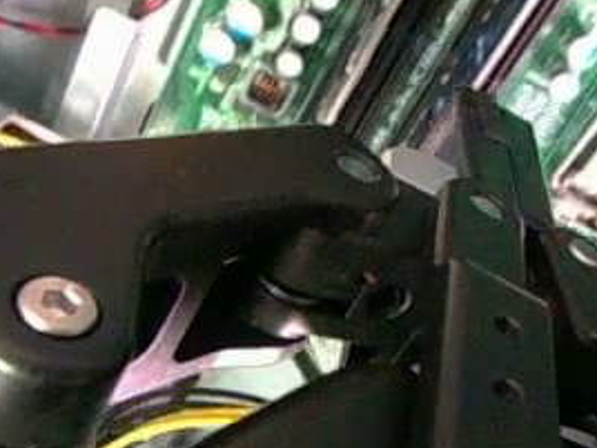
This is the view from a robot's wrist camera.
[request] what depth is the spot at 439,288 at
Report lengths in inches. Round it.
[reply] The estimated depth of the spot at 439,288 from the camera is 4 in.
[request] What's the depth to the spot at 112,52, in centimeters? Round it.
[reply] The distance between the lens and the spot at 112,52 is 22 cm.
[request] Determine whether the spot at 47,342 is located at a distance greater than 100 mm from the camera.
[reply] Nope.
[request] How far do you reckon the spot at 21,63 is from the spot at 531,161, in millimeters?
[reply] The direct distance between the spot at 21,63 and the spot at 531,161 works out to 143 mm.
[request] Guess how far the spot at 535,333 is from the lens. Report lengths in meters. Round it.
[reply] The spot at 535,333 appears at a camera distance of 0.09 m.
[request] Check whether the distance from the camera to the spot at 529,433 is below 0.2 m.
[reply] Yep.
